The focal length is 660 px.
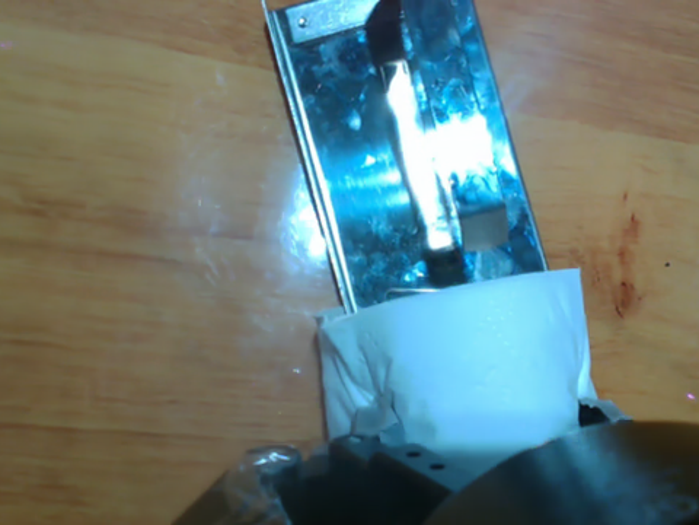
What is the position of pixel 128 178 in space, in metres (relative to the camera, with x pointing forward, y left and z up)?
(0.316, 0.104, 0.040)

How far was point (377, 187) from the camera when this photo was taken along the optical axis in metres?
0.314

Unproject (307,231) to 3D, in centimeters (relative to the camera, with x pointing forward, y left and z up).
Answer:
(31.8, 2.0, 1.5)

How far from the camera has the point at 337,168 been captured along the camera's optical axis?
0.315 metres

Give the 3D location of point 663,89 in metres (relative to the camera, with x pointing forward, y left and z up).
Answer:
(0.335, -0.160, 0.088)

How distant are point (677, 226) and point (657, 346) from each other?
6.1 centimetres

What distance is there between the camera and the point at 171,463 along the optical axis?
0.303m

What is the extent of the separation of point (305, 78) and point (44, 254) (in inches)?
5.79

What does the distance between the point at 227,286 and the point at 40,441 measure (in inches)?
4.23

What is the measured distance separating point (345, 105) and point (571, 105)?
11.5 centimetres

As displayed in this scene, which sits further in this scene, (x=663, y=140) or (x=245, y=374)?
(x=663, y=140)

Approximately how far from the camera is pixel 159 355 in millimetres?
308

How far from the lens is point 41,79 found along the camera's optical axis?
1.047ft

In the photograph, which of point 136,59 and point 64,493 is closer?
point 64,493

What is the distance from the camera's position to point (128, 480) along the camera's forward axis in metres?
0.302

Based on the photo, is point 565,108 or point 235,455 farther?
point 565,108

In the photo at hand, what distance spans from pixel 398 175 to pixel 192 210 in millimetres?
99

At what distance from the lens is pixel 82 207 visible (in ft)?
1.027

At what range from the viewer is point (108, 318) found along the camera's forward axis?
0.308 meters

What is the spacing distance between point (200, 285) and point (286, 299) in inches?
1.60

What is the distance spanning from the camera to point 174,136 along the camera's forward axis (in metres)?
0.319
